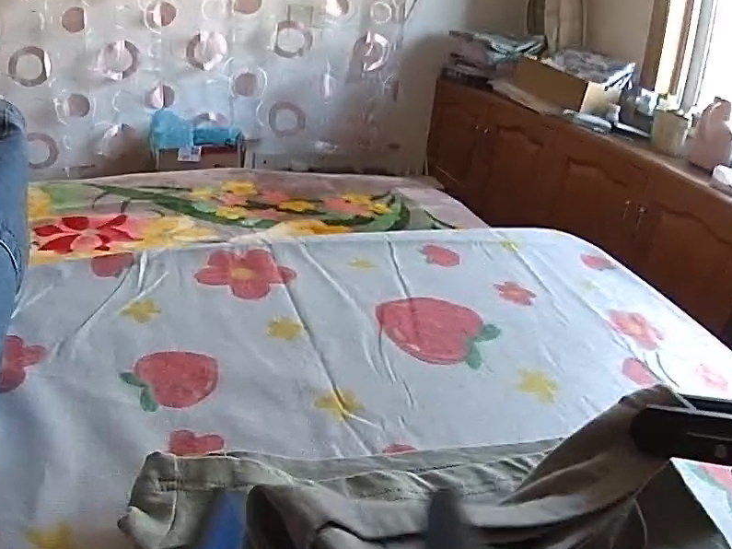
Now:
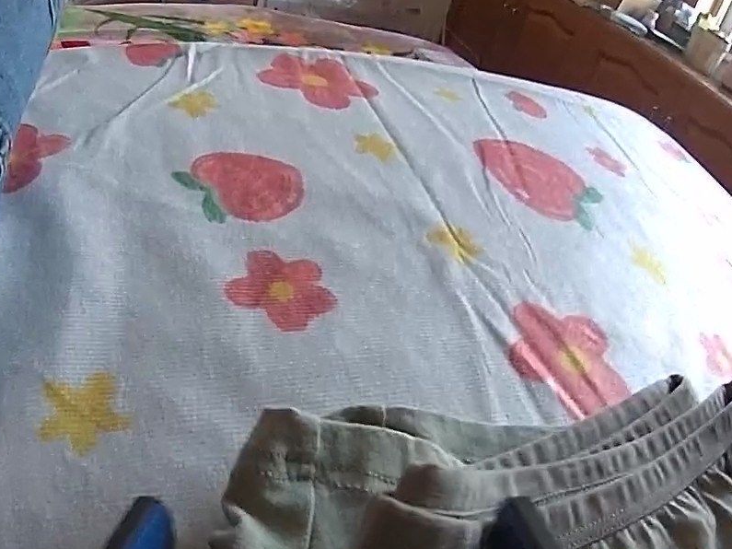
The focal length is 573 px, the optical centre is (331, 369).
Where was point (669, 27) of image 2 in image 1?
[632, 116]
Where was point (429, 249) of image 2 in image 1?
[315, 413]
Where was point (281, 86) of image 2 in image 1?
[213, 283]
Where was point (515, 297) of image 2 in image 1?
[385, 441]
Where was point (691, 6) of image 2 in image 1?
[650, 90]
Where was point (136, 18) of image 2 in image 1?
[129, 190]
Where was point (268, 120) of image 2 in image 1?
[198, 317]
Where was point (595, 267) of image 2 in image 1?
[474, 401]
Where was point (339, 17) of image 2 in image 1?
[322, 164]
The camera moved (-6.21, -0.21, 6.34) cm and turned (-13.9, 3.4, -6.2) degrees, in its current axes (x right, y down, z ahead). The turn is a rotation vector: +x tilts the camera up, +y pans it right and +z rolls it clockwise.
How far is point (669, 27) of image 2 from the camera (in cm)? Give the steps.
Same point in image 1: (632, 116)
Lens distortion: too large to triangulate
Depth by eye: about 138.2 cm
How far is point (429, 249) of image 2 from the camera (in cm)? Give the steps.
Same point in image 1: (315, 413)
Lens distortion: small
With the camera's turn undone = (315, 413) rotated by (13.9, -3.4, 6.2) degrees = (283, 269)
Disparity in x = 283 - 429 = -146 px
Pixels from centre = 283 - 331 = -48 px
Depth = (focal length * move right - pixels from centre * move ahead) / disparity = (573 * (-6.21) - (-48) * 6.34) / (-146) = (-3558.33 - (-304.32)) / (-146) = -3254.01 / (-146) = 22.3 cm
